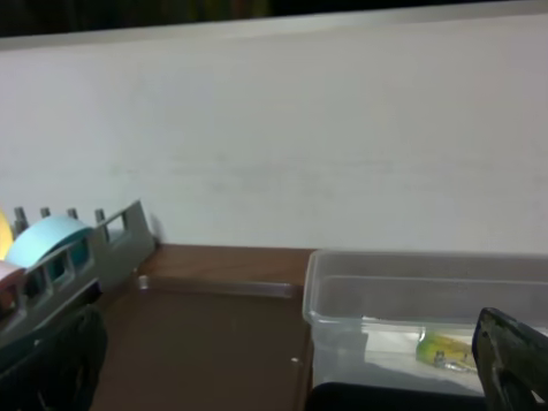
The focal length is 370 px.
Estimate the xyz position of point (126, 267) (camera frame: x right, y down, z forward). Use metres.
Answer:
(-0.233, 0.098, 0.594)

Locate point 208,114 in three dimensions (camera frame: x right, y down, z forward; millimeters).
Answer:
(-105, -148, 610)

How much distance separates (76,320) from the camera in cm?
8.6

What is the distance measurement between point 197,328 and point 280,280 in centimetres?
14.8

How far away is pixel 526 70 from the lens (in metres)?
0.50

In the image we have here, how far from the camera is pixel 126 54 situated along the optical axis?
23.74 inches

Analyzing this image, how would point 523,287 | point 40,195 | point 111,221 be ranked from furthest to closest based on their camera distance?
point 40,195 → point 111,221 → point 523,287

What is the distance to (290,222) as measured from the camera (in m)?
0.65

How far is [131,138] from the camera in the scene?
2.128ft

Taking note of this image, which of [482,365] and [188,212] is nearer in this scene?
[482,365]

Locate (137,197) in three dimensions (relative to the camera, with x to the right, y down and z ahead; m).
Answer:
(-0.247, -0.015, 0.683)

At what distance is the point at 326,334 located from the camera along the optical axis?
31.0 cm

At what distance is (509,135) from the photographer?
1.751 ft

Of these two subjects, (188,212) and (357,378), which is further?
(188,212)

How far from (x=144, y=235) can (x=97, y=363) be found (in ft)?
1.92

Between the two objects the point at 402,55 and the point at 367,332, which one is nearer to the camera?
the point at 367,332

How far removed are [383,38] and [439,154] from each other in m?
0.19

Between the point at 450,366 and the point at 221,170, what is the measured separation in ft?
1.44

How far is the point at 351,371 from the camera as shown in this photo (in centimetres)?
32.4

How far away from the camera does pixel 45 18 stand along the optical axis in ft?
2.14

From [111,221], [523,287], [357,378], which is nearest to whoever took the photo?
[357,378]

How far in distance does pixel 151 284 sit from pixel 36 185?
346mm

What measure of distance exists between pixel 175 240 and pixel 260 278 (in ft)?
0.69
